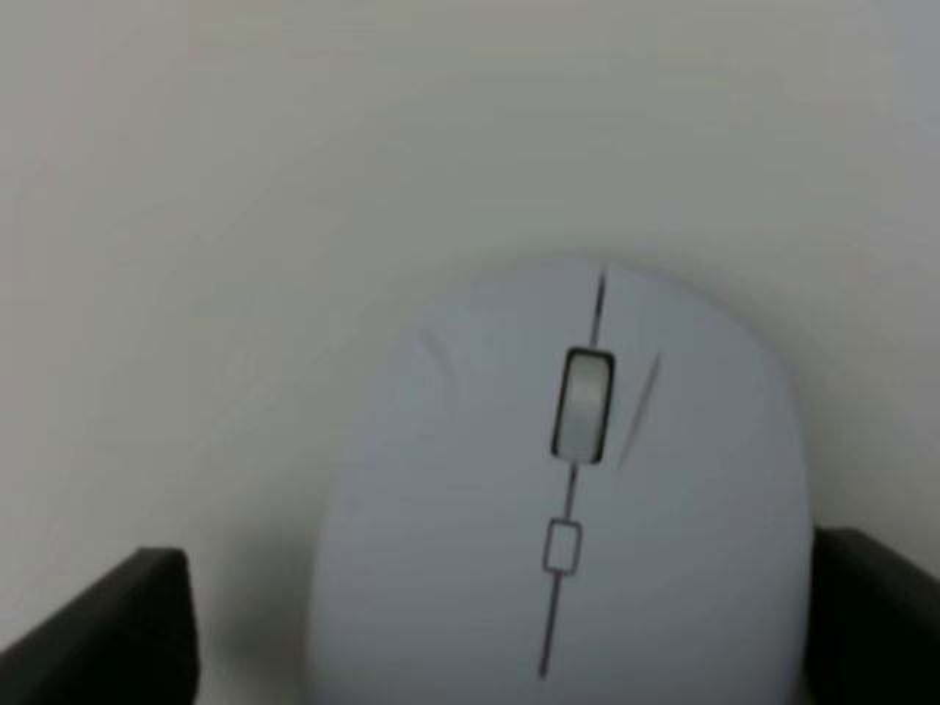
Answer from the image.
Is the mouse found on the right side of the jaws from the camera's view? Yes
